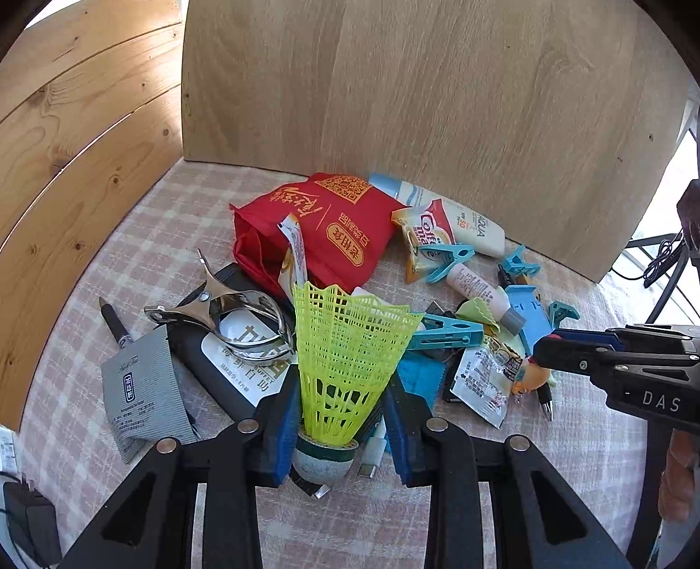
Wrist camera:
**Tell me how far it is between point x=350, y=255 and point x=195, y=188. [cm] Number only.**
20.2

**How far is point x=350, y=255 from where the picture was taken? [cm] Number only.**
18.8

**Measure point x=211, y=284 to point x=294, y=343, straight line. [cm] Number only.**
7.3

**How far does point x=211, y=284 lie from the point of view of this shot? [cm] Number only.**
17.5

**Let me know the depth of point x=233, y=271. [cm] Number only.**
19.6

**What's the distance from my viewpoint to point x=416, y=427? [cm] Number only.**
7.6

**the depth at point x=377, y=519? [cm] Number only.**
12.3

